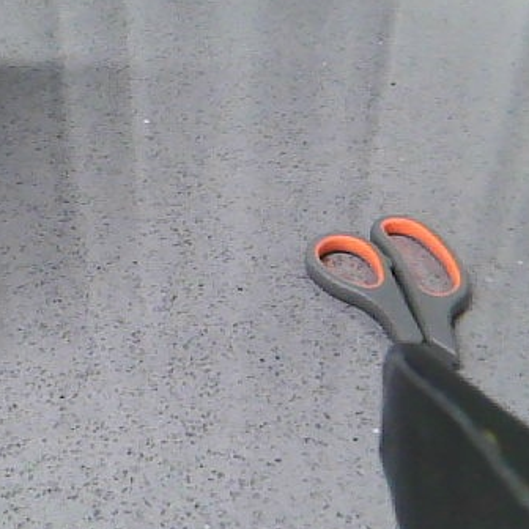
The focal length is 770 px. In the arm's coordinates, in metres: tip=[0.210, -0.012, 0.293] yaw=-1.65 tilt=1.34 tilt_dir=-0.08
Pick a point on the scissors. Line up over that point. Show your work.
Scissors: pixel (416, 312)
Going straight down, the gripper lands: below the picture
Error right in the picture ≈ 0.112 m
Error up in the picture ≈ 0.194 m
Picture right, in the arm's axes = (cos(yaw), sin(yaw)) = (cos(-1.65), sin(-1.65)) = (-0.079, -0.997)
Picture up, in the arm's axes = (-sin(yaw), cos(yaw)) = (0.997, -0.079)
Move = error right · picture right + error up · picture up = 0.112 · (-0.079, -0.997) + 0.194 · (0.997, -0.079) = (0.185, -0.127) m
New position = tip + move = (0.210, -0.012) + (0.185, -0.127) = (0.395, -0.139) m
Distance to move = √(0.185² + (-0.127)²) = 0.224 m
Already lined up (within 0.02 m)? 0.224 ≥ 0.02, so no
